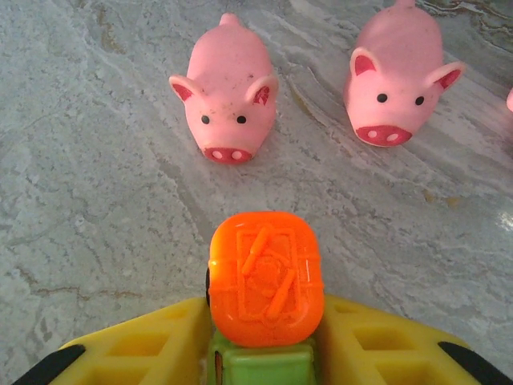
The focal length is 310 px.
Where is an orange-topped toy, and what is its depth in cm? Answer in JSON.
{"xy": [266, 292], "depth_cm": 6.7}
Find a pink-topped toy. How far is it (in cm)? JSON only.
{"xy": [397, 80], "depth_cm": 9.4}
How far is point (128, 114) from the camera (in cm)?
12.7
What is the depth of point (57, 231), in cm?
11.1
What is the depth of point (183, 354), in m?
0.07
